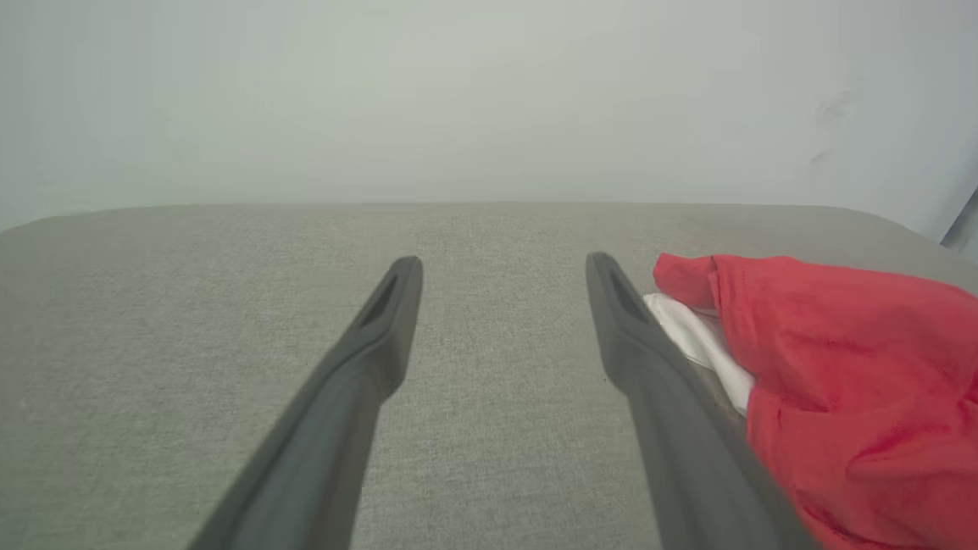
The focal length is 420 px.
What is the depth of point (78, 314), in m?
0.26
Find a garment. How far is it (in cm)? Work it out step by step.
Location: (691, 329)
Endpoints: (666, 295), (749, 392)
Apparent size = sqrt((749 - 666)^2 + (392 - 295)^2) = 128 px
True size ≈ 8.2 cm
Distance = focal length * true size / apparent size = 420 * 8.2 / 128 = 26.9 cm
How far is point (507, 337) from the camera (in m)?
0.28
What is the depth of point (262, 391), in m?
0.22
